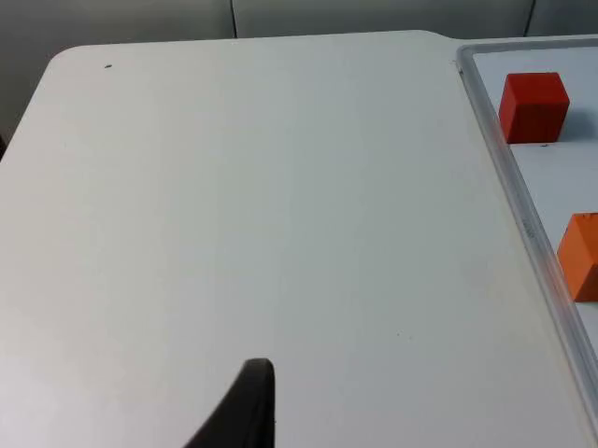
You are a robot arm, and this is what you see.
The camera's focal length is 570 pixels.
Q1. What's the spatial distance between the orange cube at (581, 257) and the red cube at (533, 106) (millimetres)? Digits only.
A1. 180

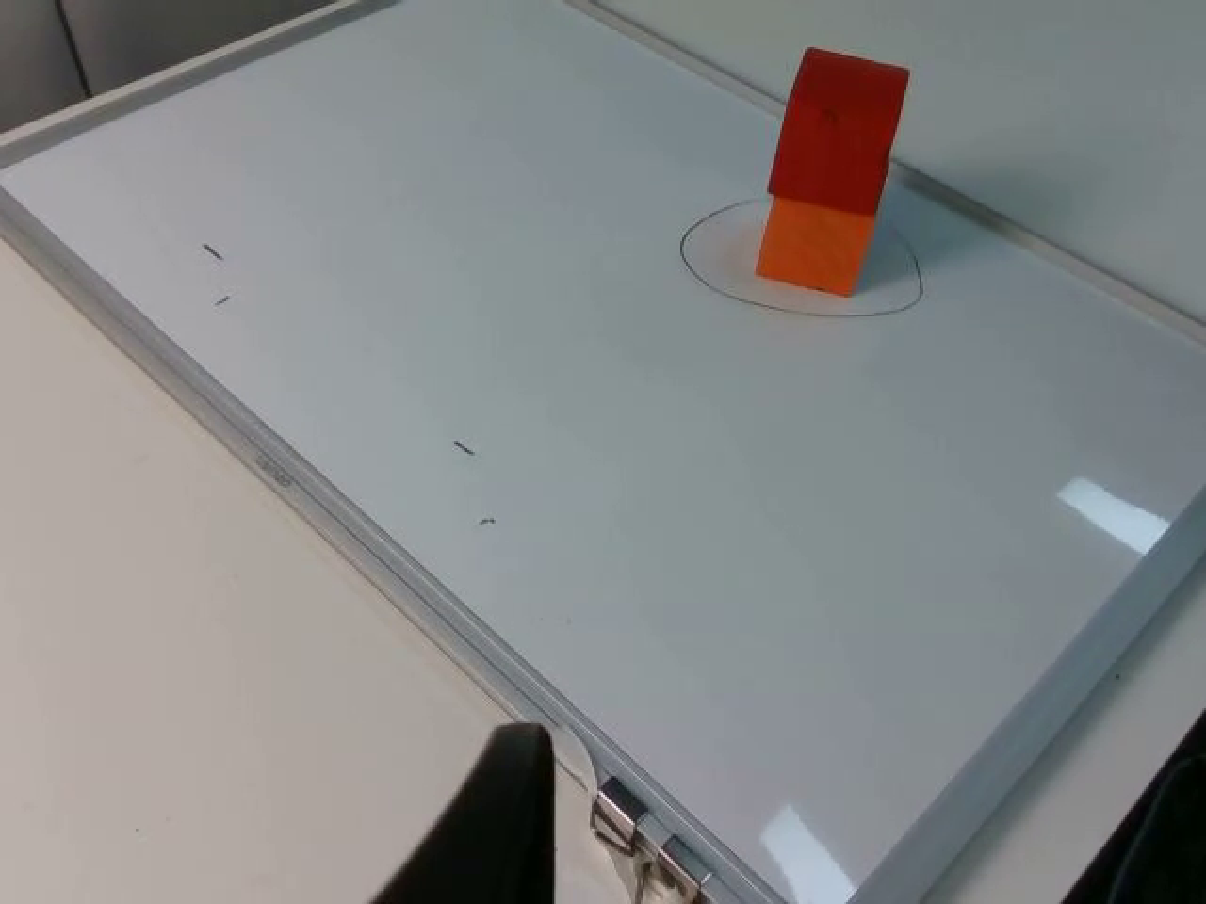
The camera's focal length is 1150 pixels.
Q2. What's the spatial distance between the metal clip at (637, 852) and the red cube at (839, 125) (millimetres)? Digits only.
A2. 322

